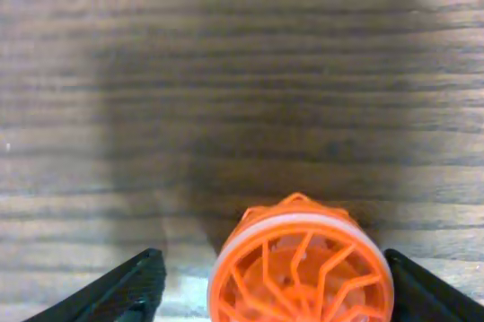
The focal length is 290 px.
The orange spoked round toy at (302,274) closer than 40 millimeters to the fingertips? (Y/N)
=> Y
